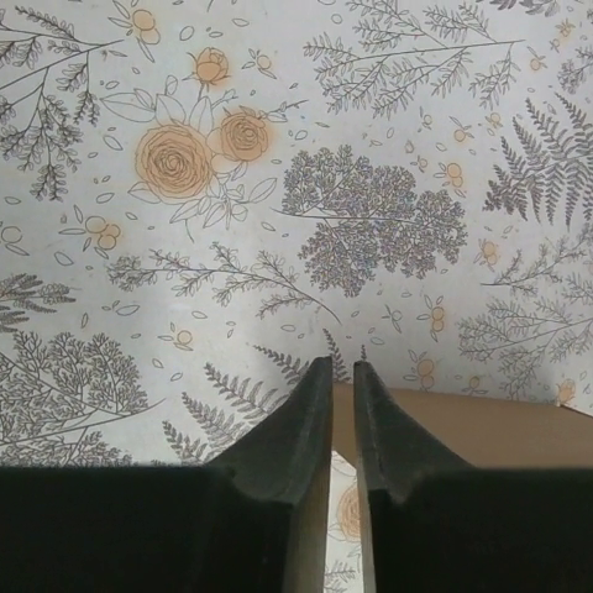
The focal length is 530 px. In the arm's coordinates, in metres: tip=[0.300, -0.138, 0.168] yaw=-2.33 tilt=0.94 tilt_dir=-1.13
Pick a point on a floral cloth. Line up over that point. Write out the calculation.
Floral cloth: at (505, 197)
Going straight down, the gripper lands at: (218, 331)
Offset right in the image ≈ 0.200 m
Offset up in the image ≈ 0.090 m
Image right, in the arm's axes = (cos(yaw), sin(yaw)) = (cos(-2.33), sin(-2.33)) = (-0.688, -0.725)
Image up, in the arm's axes = (-sin(yaw), cos(yaw)) = (0.725, -0.688)
Move = offset right × image right + offset up × image up = 0.200 × (-0.688, -0.725) + 0.090 × (0.725, -0.688) = (-0.072, -0.207) m
New position = tip + move = (0.300, -0.138) + (-0.072, -0.207) = (0.228, -0.345) m
Distance to move = √((-0.072)² + (-0.207)²) = 0.219 m
Lined up before the move (within 0.02 m)? 0.219 ≥ 0.02, so no
